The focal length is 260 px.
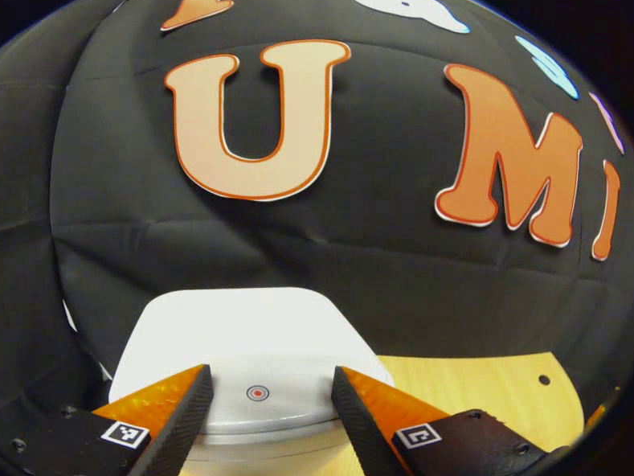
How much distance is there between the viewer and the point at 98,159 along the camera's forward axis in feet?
1.287

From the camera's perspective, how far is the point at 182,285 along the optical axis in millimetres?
507

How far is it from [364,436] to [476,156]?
44.0 cm

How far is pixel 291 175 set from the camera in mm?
379

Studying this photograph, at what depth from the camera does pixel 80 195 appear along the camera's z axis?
40.0 cm

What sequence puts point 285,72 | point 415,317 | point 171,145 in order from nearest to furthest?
point 285,72
point 171,145
point 415,317

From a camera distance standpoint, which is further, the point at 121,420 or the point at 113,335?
the point at 113,335

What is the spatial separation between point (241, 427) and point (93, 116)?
677 millimetres

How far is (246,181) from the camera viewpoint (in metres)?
0.401

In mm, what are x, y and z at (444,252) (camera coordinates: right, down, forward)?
(230, 22, 419)

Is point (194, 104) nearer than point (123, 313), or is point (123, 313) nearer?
point (194, 104)

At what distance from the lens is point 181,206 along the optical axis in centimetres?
44.6

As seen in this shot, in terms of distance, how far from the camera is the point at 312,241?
0.441m

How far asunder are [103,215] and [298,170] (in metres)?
0.453

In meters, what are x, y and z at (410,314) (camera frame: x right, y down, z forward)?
(0.198, 0.172, 0.486)

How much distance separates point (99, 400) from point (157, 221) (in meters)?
0.669

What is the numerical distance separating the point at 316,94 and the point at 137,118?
0.349m

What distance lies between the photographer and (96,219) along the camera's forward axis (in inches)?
16.75

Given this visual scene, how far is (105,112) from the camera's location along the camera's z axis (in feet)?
1.140

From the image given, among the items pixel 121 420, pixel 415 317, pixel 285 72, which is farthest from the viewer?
pixel 415 317

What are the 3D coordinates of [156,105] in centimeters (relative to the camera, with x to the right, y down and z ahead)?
(-28.2, -29.8, 35.4)

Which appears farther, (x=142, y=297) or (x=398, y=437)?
(x=142, y=297)

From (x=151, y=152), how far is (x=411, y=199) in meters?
0.476
